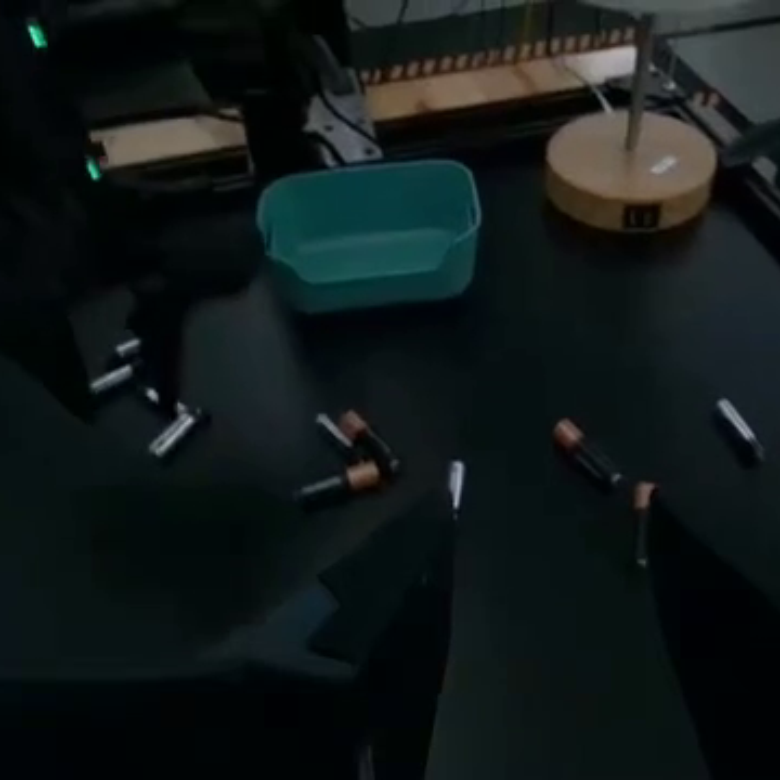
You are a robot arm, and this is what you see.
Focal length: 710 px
<question>From the tips of the fingers, how far is it to the copper-topped battery seen at column 354, row 425 (millimeters)? Format: JSON</question>
<answer>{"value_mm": 330}</answer>
